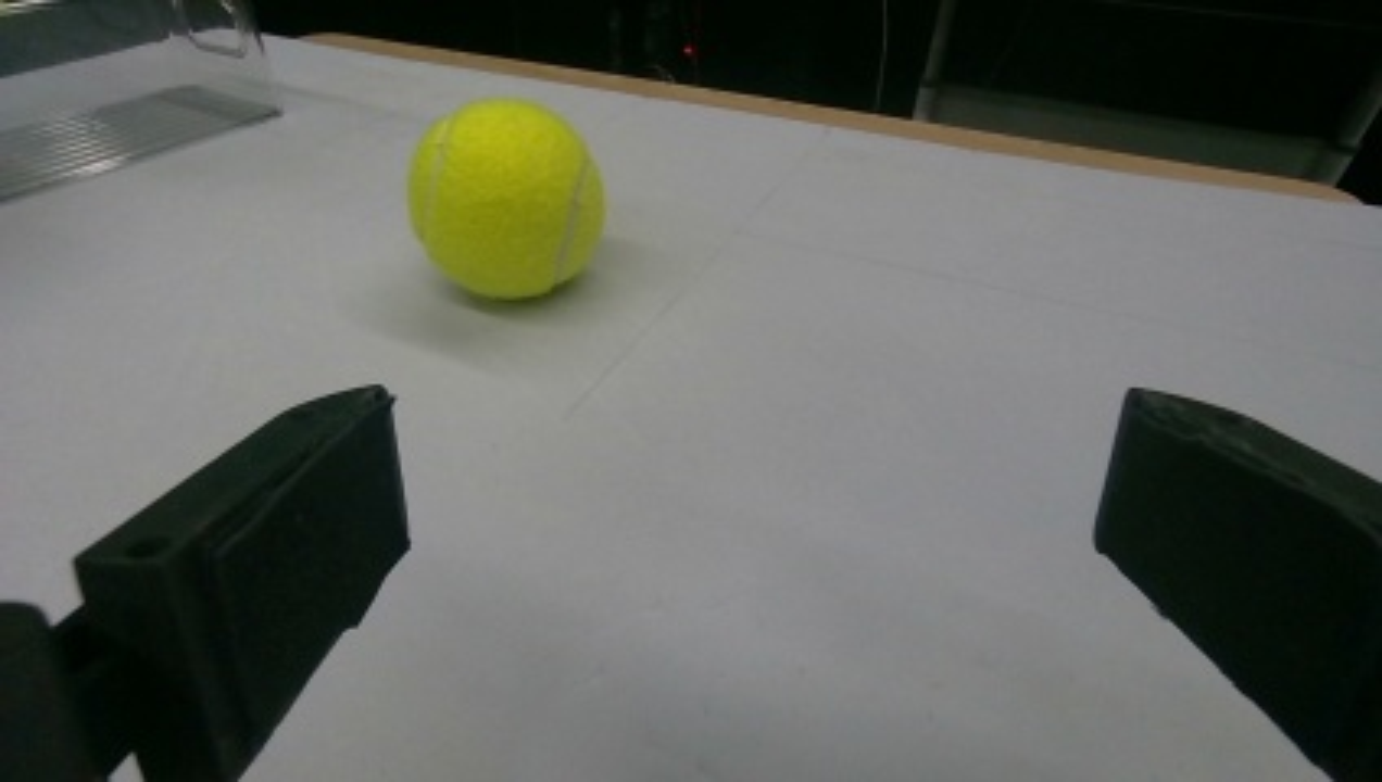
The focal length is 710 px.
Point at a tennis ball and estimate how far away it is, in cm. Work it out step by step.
Position in the image: (506, 187)
Opposite edges: (505, 99), (505, 298)
Size in the image = 298 − 99 = 199 px
Real size ≈ 6.3 cm
Depth = focal length × real size / size in the image = 710 × 6.3 / 199 = 22.5 cm
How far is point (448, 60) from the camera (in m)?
0.522
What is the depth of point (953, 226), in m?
0.313
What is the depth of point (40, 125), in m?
0.319
